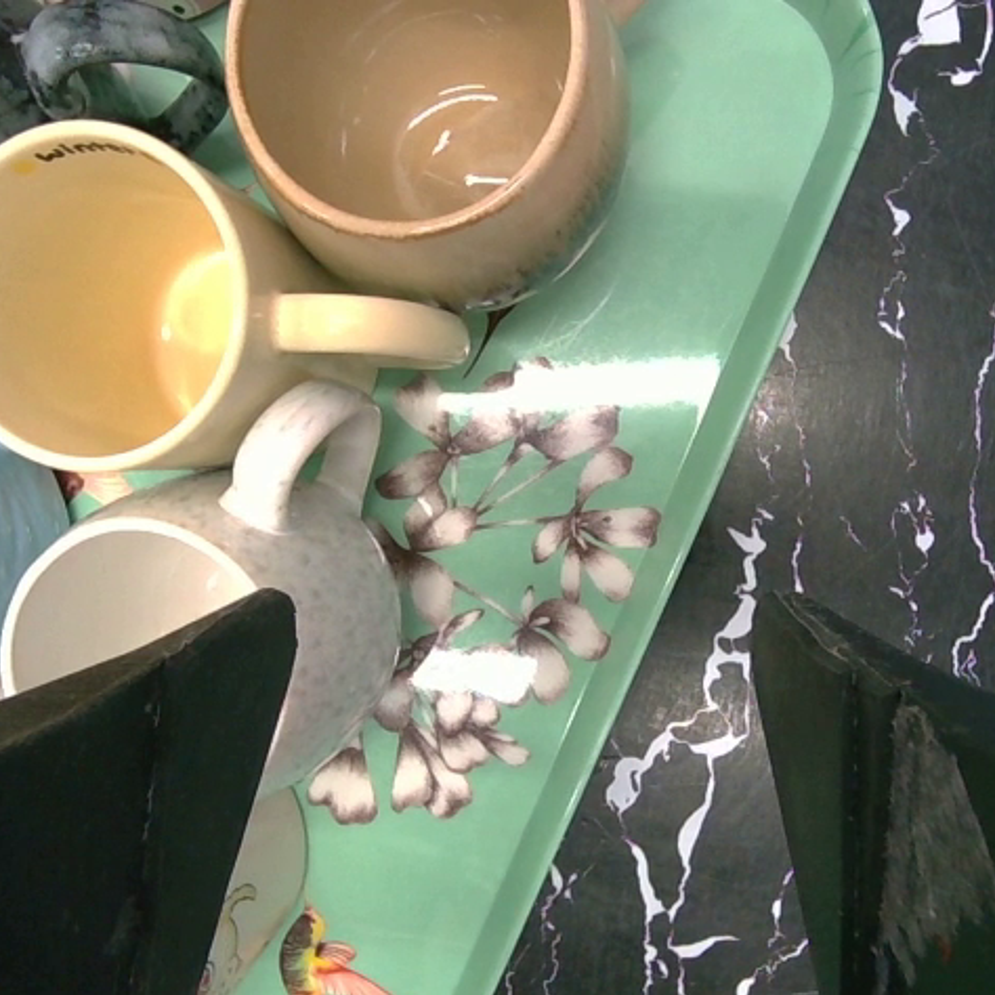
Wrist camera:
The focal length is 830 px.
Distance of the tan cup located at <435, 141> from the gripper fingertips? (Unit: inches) About 7.1 inches straight-line.
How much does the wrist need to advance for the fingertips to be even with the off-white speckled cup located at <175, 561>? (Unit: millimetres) 64 millimetres ahead.
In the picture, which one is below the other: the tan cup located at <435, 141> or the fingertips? The fingertips appear below the tan cup located at <435, 141> in the picture.
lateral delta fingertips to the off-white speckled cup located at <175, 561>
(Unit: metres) Probably 0.107 metres to the left.
